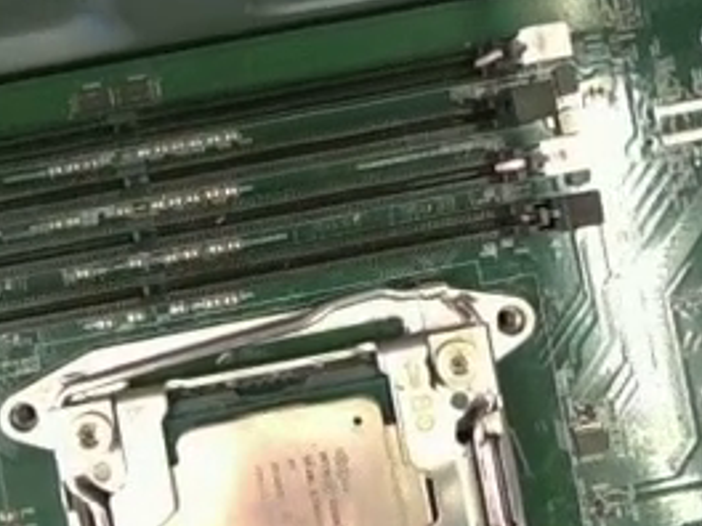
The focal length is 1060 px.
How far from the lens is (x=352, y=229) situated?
201mm

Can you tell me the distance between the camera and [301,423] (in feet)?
0.640

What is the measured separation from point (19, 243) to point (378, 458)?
0.078 metres

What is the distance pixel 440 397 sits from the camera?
199 millimetres

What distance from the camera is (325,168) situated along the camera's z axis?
200 mm

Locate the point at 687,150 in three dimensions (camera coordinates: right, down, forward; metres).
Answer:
(0.065, -0.022, 0.208)

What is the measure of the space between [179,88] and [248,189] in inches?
0.93

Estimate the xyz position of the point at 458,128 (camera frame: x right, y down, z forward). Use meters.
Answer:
(0.020, -0.026, 0.201)

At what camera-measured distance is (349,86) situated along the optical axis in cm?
19.9

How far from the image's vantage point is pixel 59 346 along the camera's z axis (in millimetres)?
198

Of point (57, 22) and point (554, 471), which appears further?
point (554, 471)

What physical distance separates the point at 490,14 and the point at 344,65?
3.0cm

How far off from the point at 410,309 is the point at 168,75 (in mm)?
64

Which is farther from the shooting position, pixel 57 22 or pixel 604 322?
pixel 604 322

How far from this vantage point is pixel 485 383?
20.1 centimetres

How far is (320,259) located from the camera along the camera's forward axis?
201 millimetres

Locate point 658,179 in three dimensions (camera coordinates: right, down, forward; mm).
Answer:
(60, -17, 208)

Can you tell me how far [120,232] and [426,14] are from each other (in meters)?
0.072

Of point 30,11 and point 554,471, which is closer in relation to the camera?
point 30,11

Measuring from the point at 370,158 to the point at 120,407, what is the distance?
6.6 cm

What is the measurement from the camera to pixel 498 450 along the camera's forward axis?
0.659ft
